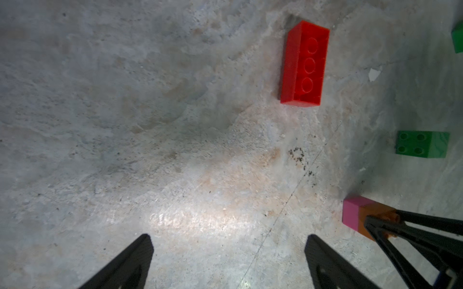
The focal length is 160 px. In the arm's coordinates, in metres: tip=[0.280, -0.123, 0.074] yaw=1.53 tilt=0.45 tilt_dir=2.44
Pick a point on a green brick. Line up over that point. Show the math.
Green brick: at (417, 143)
Where the gripper would land: (208, 194)
Error right in the image ≈ 0.270 m
Error up in the image ≈ 0.040 m
Image right, in the arm's axes = (cos(yaw), sin(yaw)) = (cos(1.53), sin(1.53)) = (0.041, 0.999)
Image up, in the arm's axes = (-sin(yaw), cos(yaw)) = (-0.999, 0.041)
Move = error right × image right + error up × image up = 0.270 × (0.041, 0.999) + 0.040 × (-0.999, 0.041) = (-0.029, 0.271) m
Target = tip + move = (0.280, -0.123) + (-0.029, 0.271) = (0.251, 0.148) m
Length of the move = √((-0.029)² + 0.271²) = 0.273 m
Lined up before the move (within 0.02 m)? 0.273 ≥ 0.02, so no
